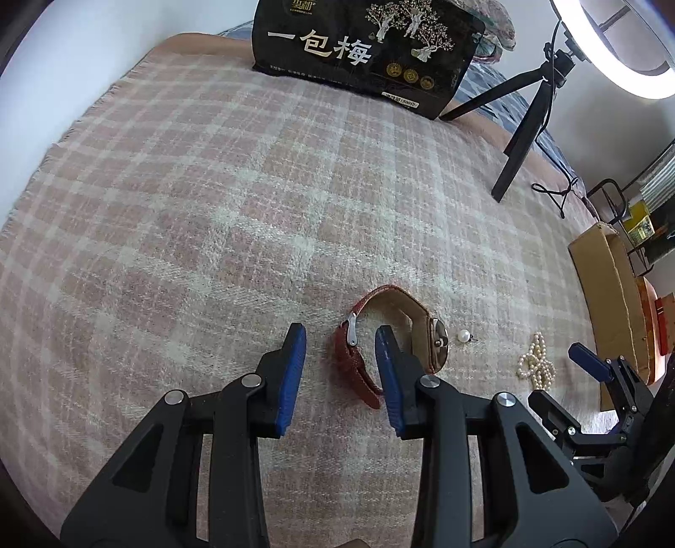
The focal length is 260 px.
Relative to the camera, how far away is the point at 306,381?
117mm

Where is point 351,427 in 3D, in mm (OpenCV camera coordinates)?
(6, 82, 113)

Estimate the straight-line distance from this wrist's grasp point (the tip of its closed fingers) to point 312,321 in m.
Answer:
0.014

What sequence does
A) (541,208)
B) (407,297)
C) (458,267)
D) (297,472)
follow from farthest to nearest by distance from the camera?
(541,208)
(458,267)
(407,297)
(297,472)

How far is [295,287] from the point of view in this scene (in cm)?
13.6

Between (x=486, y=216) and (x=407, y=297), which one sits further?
(x=486, y=216)

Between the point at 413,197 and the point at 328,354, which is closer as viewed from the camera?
the point at 328,354

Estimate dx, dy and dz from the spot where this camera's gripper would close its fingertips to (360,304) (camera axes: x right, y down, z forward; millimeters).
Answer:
(11, -16, -2)

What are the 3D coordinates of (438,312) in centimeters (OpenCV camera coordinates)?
(6.3, 3.0, 15.5)

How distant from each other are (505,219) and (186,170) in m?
0.282

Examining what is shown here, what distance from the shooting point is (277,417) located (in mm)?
64

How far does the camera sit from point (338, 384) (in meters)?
0.121

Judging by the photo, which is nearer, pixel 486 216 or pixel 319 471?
pixel 319 471

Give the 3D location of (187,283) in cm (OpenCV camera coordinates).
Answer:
(-7.8, 0.9, 11.8)

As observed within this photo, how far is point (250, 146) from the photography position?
16.8 cm

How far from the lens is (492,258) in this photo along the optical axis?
190 mm

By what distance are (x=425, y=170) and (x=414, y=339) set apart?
0.149 meters

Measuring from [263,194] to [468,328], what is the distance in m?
0.160

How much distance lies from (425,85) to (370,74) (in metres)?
0.062

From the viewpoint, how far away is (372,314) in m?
0.143

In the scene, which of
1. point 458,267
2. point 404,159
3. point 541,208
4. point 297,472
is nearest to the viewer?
point 297,472

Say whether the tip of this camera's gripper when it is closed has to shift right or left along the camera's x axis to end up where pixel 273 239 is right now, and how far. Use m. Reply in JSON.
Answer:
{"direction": "left", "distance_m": 0.036}

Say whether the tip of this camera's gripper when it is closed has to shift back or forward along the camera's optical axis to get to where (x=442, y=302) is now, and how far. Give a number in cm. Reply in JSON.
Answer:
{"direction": "forward", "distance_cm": 2.8}

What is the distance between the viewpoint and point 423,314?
135mm

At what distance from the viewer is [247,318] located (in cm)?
12.1

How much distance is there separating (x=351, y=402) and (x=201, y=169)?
0.169 metres

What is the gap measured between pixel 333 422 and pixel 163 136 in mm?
229
